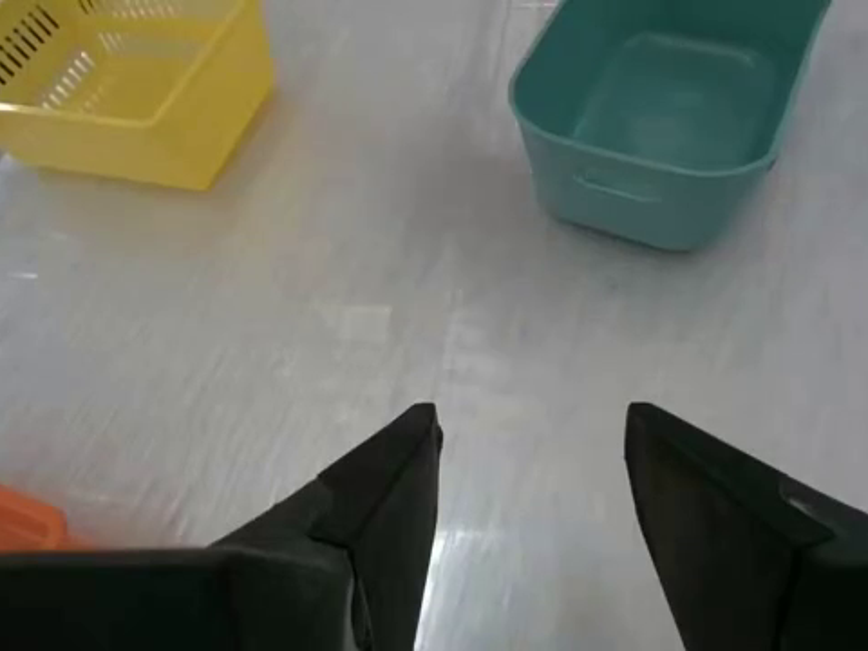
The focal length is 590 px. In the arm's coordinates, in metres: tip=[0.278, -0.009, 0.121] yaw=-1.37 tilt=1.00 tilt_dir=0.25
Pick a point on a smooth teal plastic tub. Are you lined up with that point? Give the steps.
Smooth teal plastic tub: pixel (669, 109)
Where the gripper would land if lowered vertically: (537, 580)
Offset right in the image ≈ 0.080 m
Offset up in the image ≈ 0.210 m
Image right, in the arm's axes = (cos(yaw), sin(yaw)) = (cos(-1.37), sin(-1.37)) = (0.199, -0.980)
Image up, in the arm's axes = (-sin(yaw), cos(yaw)) = (0.980, 0.199)
Move = offset right × image right + offset up × image up = 0.080 × (0.199, -0.980) + 0.210 × (0.980, 0.199) = (0.222, -0.037) m
New position = tip + move = (0.278, -0.009) + (0.222, -0.037) = (0.500, -0.046) m
Distance to move = √(0.222² + (-0.037)²) = 0.225 m
Lined up (within 0.02 m)? 0.225 ≥ 0.02, so no
